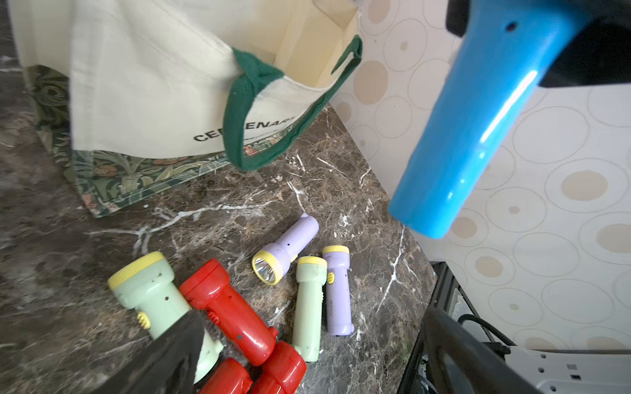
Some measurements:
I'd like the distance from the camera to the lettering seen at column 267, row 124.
Estimated at 21.1 cm.
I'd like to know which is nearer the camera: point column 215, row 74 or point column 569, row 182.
Point column 215, row 74, I think.
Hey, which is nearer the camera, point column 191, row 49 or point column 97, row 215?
Point column 191, row 49 is nearer.
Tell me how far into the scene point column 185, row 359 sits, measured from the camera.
It's 8.1 cm away.
